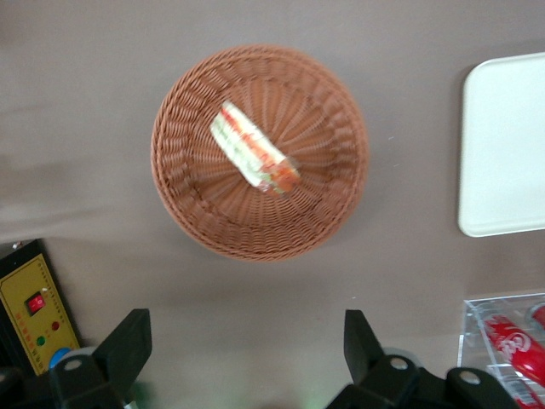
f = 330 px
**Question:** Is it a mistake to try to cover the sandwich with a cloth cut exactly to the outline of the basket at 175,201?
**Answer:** no

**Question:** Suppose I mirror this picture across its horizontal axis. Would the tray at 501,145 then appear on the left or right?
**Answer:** right

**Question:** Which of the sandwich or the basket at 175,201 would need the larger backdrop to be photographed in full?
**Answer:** the basket

